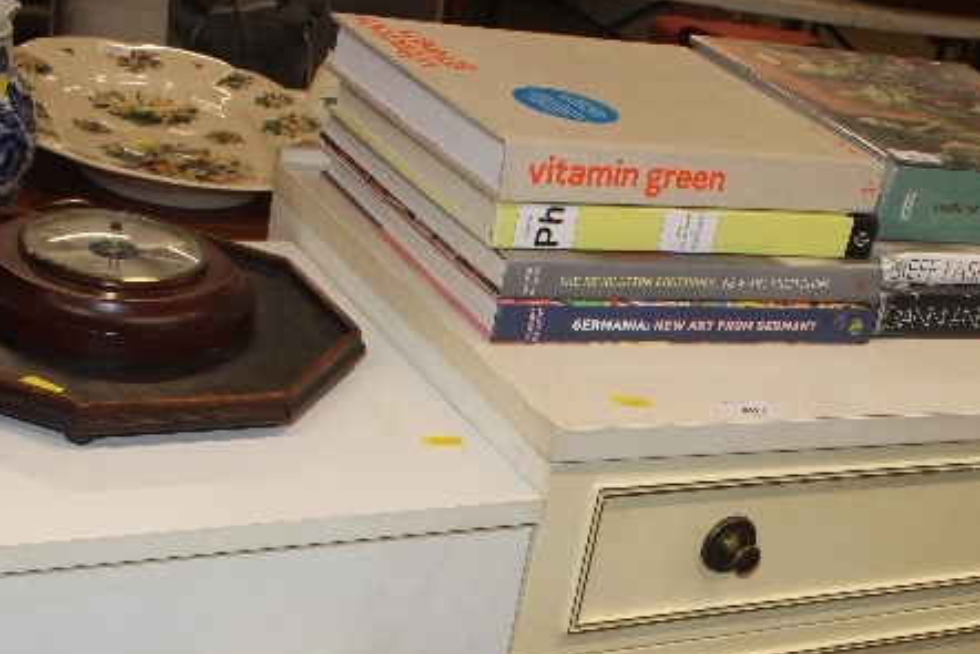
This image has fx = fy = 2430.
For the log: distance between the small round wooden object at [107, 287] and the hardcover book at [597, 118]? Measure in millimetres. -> 376
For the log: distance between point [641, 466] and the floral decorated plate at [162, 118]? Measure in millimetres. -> 658
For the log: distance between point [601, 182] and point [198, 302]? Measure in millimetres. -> 297
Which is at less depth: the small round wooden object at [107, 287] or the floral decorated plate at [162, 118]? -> small round wooden object
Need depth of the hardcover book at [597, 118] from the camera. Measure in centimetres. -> 178.5
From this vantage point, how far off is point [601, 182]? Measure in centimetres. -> 174.9
